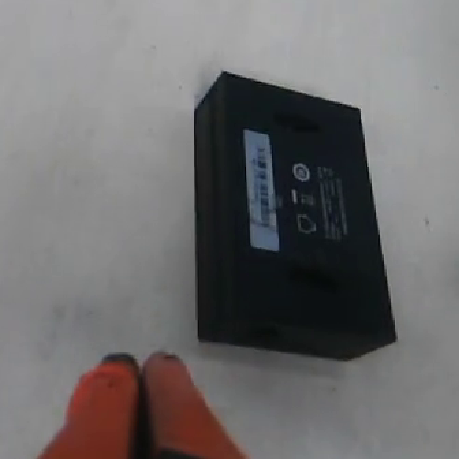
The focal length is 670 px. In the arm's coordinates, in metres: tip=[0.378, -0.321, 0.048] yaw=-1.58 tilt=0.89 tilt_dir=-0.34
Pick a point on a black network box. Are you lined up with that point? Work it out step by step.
Black network box: at (290, 250)
Where the gripper would land if lowered straight down: (55, 450)
Gap right in the image ≈ 0.060 m
Gap up in the image ≈ 0.055 m
Image right, in the arm's axes = (cos(yaw), sin(yaw)) = (cos(-1.58), sin(-1.58)) = (-0.009, -1.000)
Image up, in the arm's axes = (-sin(yaw), cos(yaw)) = (1.000, -0.009)
Move = gap right × image right + gap up × image up = 0.060 × (-0.009, -1.000) + 0.055 × (1.000, -0.009) = (0.054, -0.060) m
Target = tip + move = (0.378, -0.321) + (0.054, -0.060) = (0.432, -0.381) m
Distance to move = √(0.054² + (-0.060)²) = 0.081 m
Lined up (within 0.02 m)? 0.081 ≥ 0.02, so no
